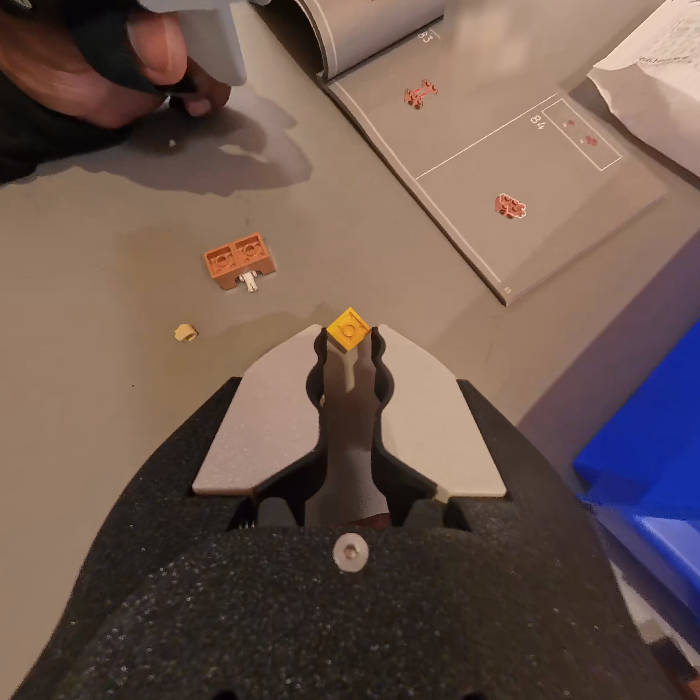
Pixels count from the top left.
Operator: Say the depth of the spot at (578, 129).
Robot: Around 7.4 inches.
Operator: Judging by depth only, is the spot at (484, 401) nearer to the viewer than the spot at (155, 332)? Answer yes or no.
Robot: Yes.
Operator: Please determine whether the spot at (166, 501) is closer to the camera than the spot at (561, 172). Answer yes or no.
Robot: Yes.
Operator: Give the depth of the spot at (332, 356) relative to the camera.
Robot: Around 6.4 inches.
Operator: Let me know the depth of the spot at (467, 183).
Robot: Around 7.1 inches.
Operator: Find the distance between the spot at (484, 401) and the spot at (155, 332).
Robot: Around 6.8 inches.
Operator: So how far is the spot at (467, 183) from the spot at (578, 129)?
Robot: Around 3.2 inches.
